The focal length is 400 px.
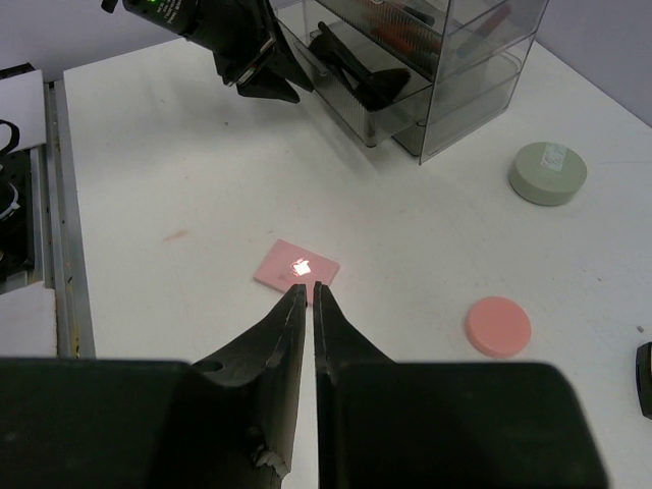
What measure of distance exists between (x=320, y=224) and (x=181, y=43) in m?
0.453

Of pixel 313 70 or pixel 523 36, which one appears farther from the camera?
pixel 313 70

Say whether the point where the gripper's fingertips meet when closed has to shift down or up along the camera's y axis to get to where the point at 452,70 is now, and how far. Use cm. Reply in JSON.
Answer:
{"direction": "up", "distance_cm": 19.9}

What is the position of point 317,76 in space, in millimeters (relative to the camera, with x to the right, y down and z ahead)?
(-11, -218, 499)

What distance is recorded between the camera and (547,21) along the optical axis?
1.932 feet

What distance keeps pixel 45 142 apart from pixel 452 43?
21.40 inches

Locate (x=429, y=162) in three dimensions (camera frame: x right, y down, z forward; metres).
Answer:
(0.127, -0.109, 0.491)

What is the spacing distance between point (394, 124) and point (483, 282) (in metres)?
0.198

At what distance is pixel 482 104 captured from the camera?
48.1cm

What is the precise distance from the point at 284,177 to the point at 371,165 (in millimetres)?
108

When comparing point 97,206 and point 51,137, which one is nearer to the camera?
point 97,206

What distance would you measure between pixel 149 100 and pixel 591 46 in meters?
0.629

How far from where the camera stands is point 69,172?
525mm

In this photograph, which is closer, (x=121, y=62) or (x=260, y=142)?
(x=260, y=142)

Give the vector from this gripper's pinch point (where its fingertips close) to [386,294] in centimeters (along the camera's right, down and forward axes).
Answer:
(6.7, 2.8, 25.1)

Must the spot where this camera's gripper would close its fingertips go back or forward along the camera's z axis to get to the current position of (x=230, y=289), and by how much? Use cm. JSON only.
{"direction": "forward", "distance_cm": 26.3}

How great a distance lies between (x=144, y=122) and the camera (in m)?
0.562

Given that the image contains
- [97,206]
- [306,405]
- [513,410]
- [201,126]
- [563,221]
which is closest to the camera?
[513,410]

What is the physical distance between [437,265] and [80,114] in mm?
548

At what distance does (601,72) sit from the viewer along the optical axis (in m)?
0.536

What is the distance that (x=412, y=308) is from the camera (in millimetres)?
391

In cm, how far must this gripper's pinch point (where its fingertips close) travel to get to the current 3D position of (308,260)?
27.4

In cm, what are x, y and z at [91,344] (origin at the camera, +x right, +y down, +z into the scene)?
(-23.3, 9.3, 39.1)

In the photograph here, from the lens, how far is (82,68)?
644 mm

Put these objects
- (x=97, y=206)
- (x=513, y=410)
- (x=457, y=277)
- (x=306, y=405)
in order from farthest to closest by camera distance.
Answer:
(x=97, y=206), (x=457, y=277), (x=306, y=405), (x=513, y=410)

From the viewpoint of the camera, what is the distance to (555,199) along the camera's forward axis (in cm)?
43.3

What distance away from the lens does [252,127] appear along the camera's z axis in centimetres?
54.4
